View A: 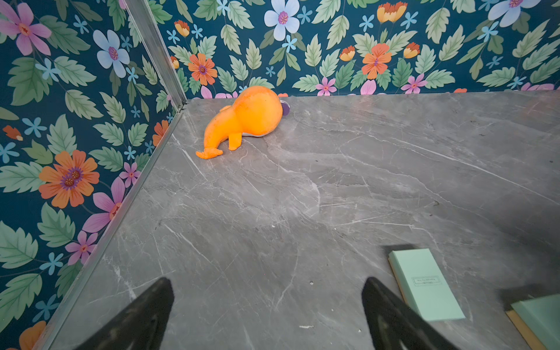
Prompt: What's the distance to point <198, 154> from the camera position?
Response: about 0.452 meters

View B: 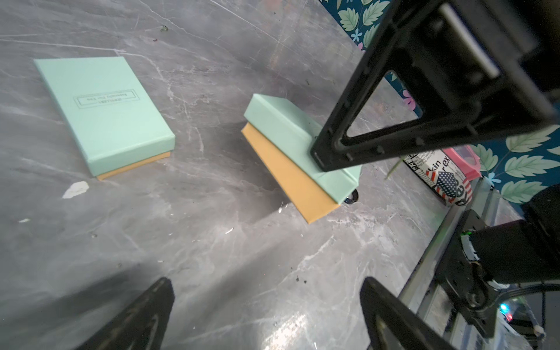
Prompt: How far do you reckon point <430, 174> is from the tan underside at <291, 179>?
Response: about 0.309 meters

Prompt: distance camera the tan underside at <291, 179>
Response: about 0.127 meters

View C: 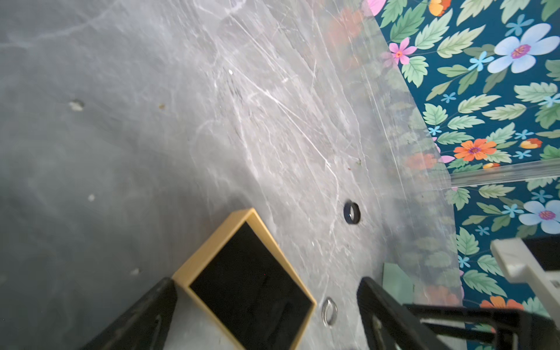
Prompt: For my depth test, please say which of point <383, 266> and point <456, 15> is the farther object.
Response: point <456, 15>

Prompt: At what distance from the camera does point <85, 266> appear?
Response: about 0.082 meters

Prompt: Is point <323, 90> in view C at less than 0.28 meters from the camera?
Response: yes

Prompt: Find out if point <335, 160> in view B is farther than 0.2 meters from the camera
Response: no

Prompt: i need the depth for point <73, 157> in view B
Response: about 0.131 meters

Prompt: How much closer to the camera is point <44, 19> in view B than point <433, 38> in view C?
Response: 0.235 meters

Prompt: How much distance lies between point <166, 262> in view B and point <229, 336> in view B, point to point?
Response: about 0.058 meters

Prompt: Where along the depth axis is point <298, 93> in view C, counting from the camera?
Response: about 0.194 meters

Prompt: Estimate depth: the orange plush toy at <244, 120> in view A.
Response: about 0.443 meters

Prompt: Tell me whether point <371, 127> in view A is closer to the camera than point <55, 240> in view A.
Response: no

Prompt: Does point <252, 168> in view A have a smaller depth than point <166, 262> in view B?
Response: no

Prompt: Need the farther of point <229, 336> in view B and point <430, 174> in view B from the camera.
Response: point <430, 174> in view B

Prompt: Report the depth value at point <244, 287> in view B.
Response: about 0.137 meters

